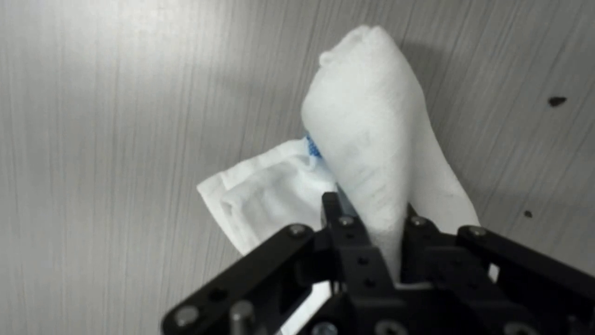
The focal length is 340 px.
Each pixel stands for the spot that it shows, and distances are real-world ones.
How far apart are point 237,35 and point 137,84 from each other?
6.1 centimetres

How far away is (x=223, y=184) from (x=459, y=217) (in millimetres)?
122

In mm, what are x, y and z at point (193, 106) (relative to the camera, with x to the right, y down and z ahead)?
(-56, -33, 182)

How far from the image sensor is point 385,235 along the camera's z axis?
0.430 ft

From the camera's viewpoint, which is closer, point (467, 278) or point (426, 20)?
point (467, 278)

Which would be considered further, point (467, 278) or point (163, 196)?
point (163, 196)

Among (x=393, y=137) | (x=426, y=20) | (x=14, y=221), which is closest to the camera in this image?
(x=393, y=137)

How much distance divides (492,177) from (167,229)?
18.8 cm

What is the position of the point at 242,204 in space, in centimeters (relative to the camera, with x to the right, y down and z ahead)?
(-2.9, 1.8, 17.7)

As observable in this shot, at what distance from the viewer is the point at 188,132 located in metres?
0.187

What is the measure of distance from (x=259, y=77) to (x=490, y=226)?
147mm

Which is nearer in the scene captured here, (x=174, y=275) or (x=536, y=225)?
(x=536, y=225)

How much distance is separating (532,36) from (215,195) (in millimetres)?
170

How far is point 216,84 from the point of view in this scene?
0.176 m

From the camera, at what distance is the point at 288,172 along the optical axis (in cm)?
18.0

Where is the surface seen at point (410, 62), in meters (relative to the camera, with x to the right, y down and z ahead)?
(0.053, -0.050, 0.161)

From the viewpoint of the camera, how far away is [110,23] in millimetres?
171

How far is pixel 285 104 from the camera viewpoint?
176mm

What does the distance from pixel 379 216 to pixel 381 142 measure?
0.094 ft

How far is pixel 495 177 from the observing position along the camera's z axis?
17.5cm

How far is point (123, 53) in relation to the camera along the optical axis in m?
0.176

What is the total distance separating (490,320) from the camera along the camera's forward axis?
2.96 inches

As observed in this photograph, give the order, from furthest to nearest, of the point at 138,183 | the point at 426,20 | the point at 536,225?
1. the point at 138,183
2. the point at 536,225
3. the point at 426,20
